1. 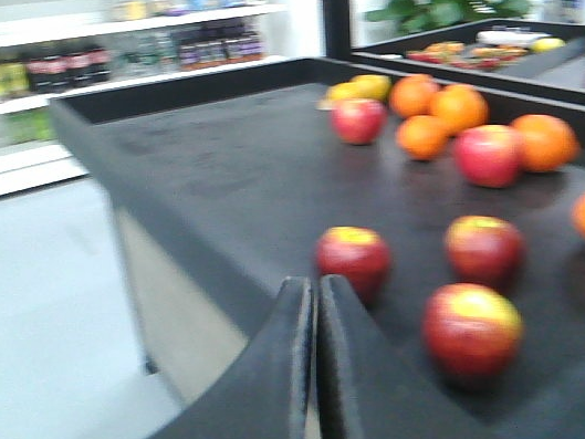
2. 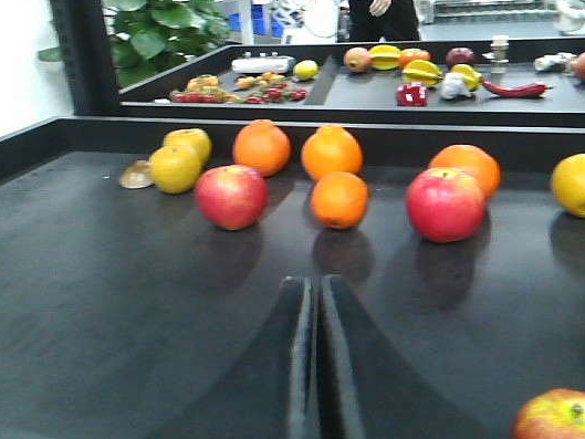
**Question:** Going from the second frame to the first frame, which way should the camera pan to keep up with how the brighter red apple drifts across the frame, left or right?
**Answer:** Right

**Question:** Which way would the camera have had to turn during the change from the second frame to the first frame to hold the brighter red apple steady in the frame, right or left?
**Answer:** Right

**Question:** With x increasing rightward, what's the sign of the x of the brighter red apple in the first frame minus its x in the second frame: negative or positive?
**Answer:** Positive

